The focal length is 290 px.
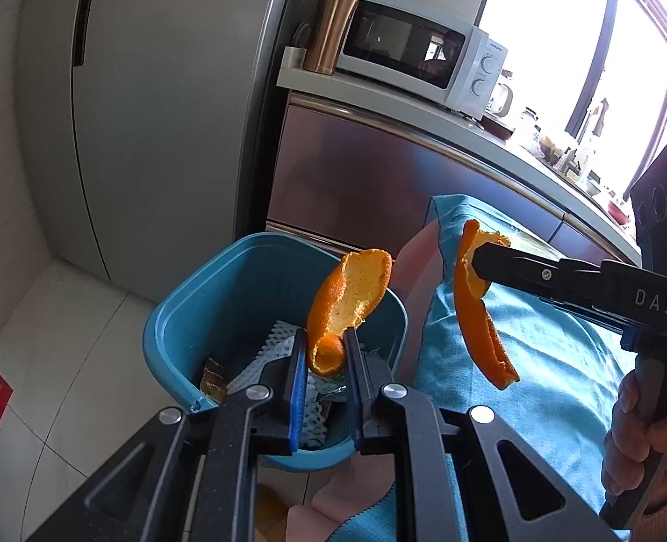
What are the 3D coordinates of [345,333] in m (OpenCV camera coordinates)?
(0.005, 0.025, 0.114)

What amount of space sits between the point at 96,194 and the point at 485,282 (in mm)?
878

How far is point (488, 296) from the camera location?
23.2cm

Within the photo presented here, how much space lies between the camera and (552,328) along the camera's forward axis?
239mm

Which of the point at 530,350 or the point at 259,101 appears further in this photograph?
the point at 259,101

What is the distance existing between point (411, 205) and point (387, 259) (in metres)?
0.51

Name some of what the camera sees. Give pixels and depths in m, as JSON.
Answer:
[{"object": "blue trash bin", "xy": [190, 317], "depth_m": 0.243}, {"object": "blue tablecloth", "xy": [545, 383], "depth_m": 0.176}, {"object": "curled orange peel", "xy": [348, 303], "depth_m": 0.131}, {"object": "microwave", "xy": [414, 51], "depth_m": 0.533}, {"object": "copper tumbler", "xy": [332, 32], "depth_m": 0.425}, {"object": "grey refrigerator", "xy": [171, 102], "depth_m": 0.416}]

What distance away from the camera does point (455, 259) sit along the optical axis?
29.9cm

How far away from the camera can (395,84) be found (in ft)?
1.98

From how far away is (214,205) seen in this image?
57.1 centimetres

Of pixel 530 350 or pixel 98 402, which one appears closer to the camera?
pixel 530 350

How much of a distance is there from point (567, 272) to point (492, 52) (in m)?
0.75

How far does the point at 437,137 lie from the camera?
51.2 centimetres

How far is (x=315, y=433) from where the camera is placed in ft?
0.81

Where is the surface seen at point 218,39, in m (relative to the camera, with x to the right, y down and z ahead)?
(-0.190, -0.389, 0.337)

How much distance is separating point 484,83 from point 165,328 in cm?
83.6

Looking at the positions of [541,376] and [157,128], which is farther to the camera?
[157,128]

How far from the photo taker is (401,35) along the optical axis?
514 millimetres
